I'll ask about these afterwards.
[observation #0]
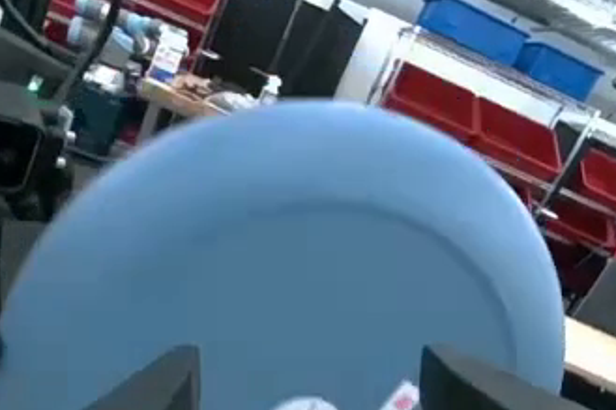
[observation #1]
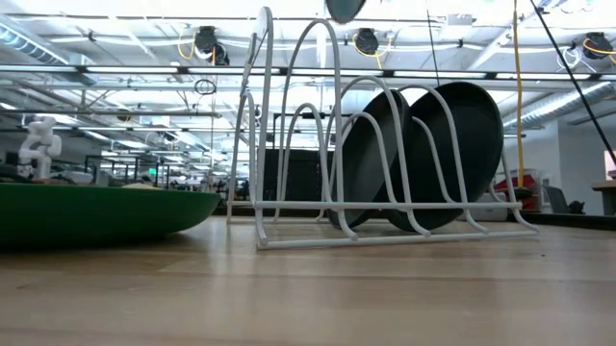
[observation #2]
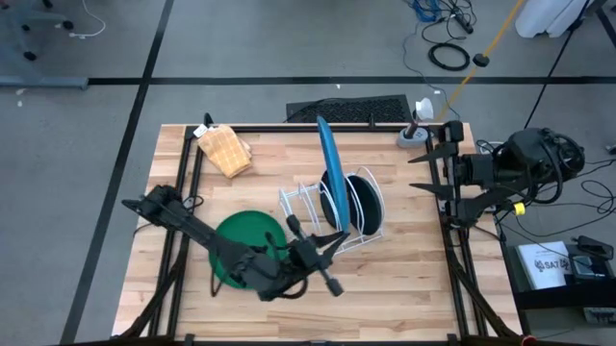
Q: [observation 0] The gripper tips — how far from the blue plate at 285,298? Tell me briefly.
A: About 13.2 cm.
